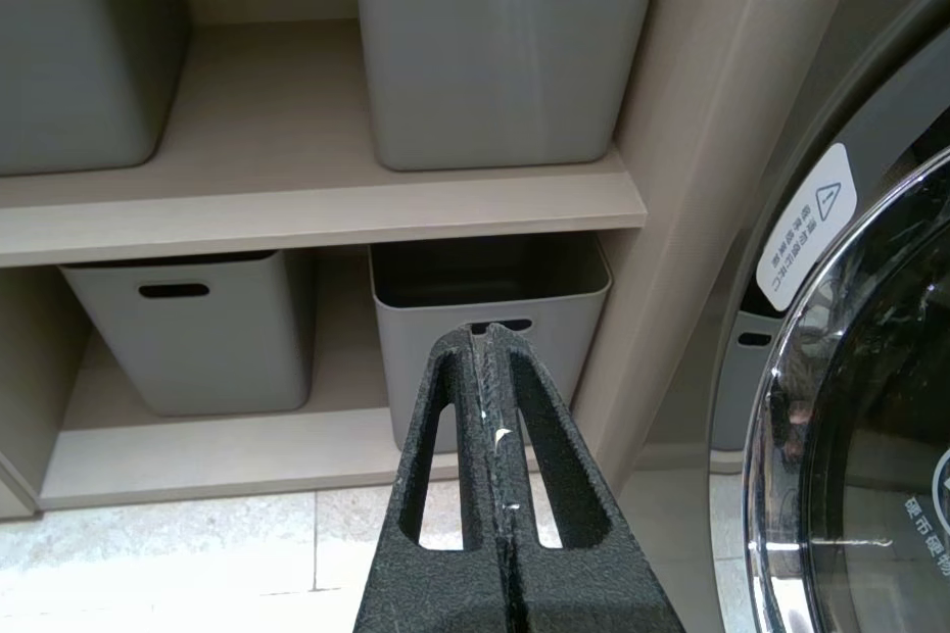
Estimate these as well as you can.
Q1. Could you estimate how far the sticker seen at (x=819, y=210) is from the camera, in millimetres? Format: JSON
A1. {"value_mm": 342}

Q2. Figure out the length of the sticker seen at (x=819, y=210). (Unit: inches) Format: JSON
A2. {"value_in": 3.2}

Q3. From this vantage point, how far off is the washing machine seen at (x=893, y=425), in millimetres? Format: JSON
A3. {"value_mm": 374}

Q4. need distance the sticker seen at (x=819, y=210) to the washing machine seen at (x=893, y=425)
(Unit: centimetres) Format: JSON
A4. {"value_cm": 13.4}

